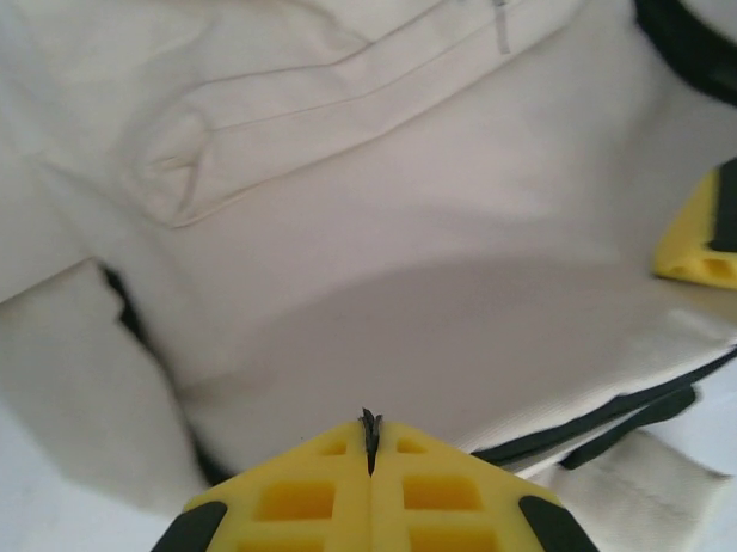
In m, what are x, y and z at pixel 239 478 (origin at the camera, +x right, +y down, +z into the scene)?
(-0.019, 0.030, 0.070)

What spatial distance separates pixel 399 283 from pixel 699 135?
0.613 ft

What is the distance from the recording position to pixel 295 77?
199 millimetres

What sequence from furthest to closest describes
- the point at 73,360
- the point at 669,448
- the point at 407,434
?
the point at 669,448 > the point at 73,360 > the point at 407,434

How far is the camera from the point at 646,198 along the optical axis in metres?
0.235

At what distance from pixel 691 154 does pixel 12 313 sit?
0.324 meters

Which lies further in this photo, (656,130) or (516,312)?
(656,130)

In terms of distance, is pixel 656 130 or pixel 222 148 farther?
pixel 656 130

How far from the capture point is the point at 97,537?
19.8 cm

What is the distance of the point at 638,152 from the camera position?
243mm

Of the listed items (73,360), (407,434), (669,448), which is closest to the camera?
(407,434)

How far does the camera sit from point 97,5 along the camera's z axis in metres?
0.191

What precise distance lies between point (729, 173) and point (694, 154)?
108 mm

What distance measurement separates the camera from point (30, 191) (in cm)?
18.4

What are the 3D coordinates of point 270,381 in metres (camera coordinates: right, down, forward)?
(-0.039, 0.042, 0.187)

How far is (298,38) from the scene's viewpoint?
0.654 feet

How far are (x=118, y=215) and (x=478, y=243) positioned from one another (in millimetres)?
154

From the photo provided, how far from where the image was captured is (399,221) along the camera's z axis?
207 mm

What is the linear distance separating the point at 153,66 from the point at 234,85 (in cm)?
3.4

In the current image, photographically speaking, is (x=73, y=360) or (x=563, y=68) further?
(x=563, y=68)

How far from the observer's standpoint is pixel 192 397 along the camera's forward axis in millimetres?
183

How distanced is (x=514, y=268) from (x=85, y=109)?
0.629ft

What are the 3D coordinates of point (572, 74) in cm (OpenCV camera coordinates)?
(10.7, -10.5, 24.3)
